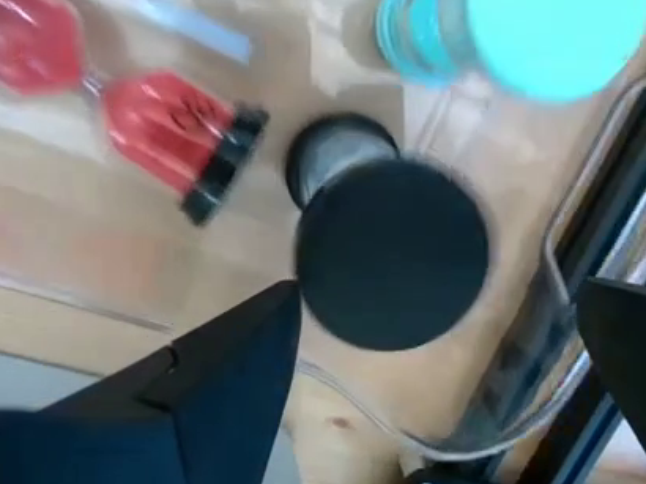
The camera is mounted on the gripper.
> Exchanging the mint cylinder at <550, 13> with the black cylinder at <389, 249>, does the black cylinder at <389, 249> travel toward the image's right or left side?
right
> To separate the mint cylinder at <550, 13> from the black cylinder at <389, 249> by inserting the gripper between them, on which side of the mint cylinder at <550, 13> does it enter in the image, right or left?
left
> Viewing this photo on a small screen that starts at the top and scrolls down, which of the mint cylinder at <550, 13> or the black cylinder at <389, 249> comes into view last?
the black cylinder
